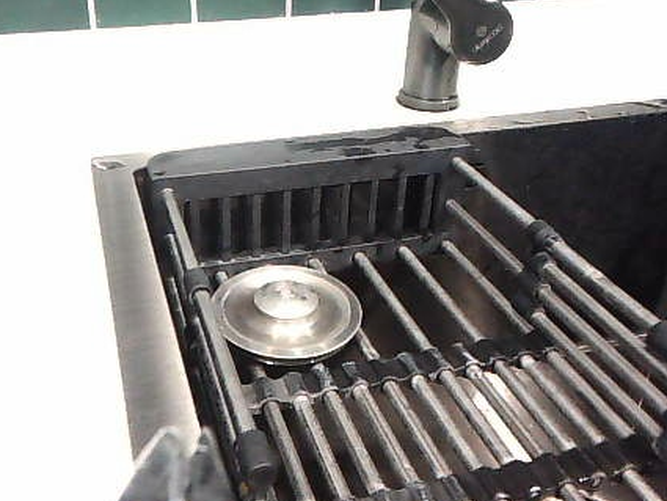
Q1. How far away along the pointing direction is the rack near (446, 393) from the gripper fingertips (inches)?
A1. Around 8.1 inches.

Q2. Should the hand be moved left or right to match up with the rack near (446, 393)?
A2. Right.

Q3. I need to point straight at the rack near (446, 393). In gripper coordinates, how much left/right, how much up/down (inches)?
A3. Right 4.2 inches and down 7.9 inches.

